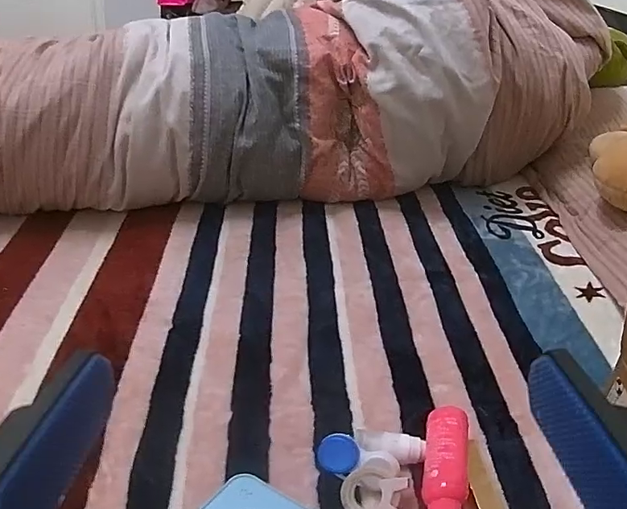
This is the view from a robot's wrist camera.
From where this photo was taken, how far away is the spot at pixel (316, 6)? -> 67.3 cm
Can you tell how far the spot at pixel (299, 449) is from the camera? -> 37.1 cm
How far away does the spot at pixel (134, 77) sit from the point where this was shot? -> 57.9 cm
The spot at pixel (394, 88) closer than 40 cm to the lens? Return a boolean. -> false
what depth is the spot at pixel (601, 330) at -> 47.3 cm
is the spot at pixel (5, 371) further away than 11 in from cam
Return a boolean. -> true
